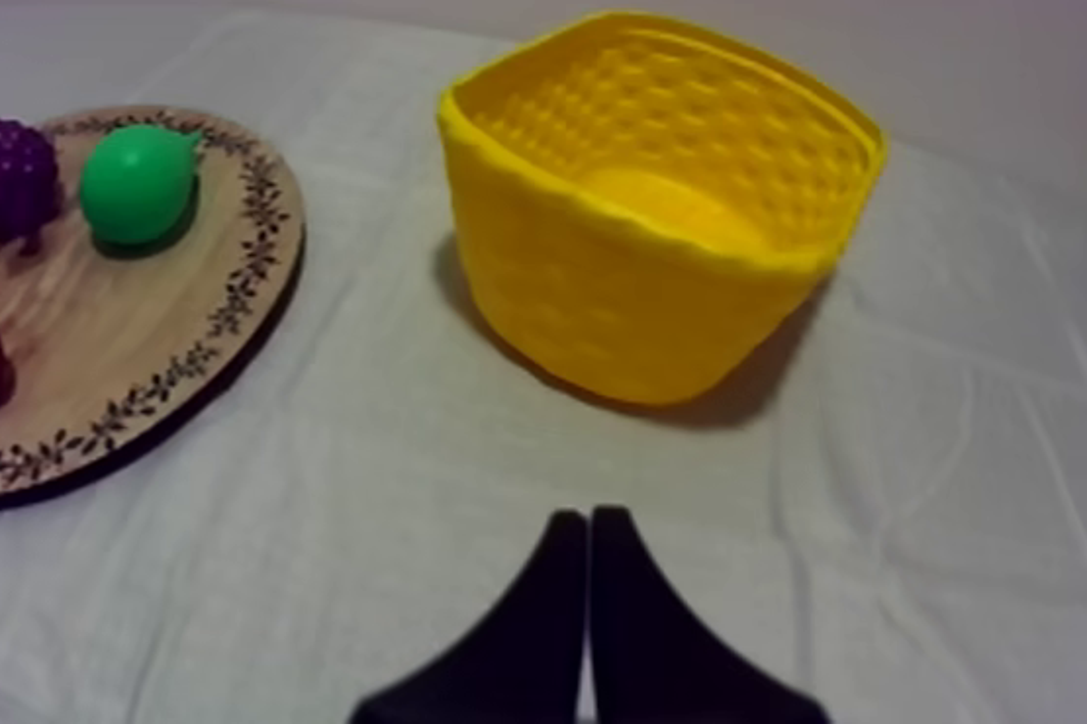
### How much is the width of the basket at 606,282?
16.7 cm

### depth of the pear at 138,182
31.5 cm

### Find the depth of the basket at 606,282.
29.0 cm

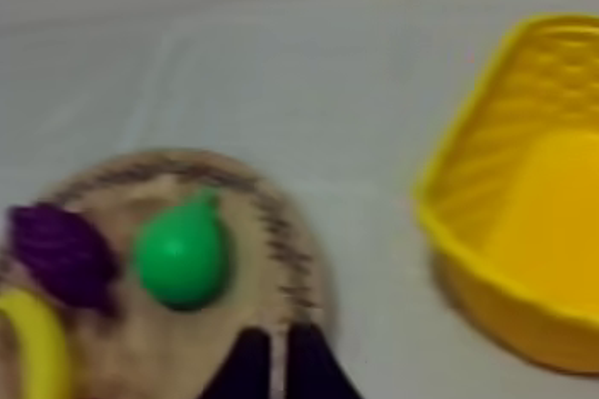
### How much is the width of the pear at 178,256?
6.9 cm

### depth of the pear at 178,256
42.6 cm

